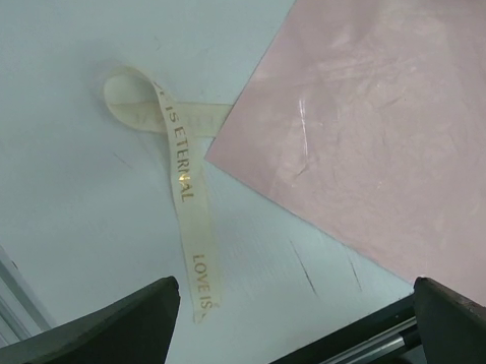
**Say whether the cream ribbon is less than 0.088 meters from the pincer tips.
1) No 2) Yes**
1

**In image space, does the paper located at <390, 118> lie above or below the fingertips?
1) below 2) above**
2

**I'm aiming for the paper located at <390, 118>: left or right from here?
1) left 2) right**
2

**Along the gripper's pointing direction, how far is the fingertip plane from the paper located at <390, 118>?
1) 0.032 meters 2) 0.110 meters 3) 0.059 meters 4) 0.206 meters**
4

